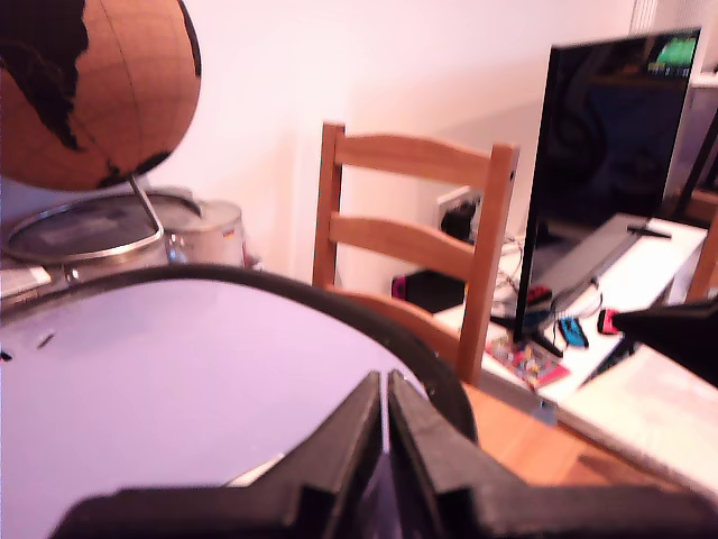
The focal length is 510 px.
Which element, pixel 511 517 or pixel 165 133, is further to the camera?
pixel 165 133

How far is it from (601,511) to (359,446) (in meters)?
0.05

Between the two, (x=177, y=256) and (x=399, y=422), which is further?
(x=177, y=256)

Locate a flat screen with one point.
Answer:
(611,140)

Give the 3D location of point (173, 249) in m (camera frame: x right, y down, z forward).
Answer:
(-0.204, -0.019, 0.548)

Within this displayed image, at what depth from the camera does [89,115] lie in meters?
0.43

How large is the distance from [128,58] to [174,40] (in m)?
0.05

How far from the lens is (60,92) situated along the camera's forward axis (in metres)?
0.41

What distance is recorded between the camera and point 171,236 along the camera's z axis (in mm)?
543

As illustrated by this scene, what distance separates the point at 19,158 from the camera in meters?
0.44

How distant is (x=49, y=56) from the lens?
0.39 m

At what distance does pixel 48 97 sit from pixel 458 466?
0.45 m

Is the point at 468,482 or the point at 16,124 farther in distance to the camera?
the point at 16,124

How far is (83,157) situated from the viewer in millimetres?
464

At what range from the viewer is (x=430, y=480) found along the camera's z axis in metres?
0.08

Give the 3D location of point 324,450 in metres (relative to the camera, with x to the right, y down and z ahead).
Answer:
(-0.007, 0.032, 0.090)

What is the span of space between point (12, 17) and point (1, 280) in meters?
0.20

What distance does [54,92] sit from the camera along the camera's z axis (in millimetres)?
403

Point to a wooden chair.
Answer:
[413, 241]
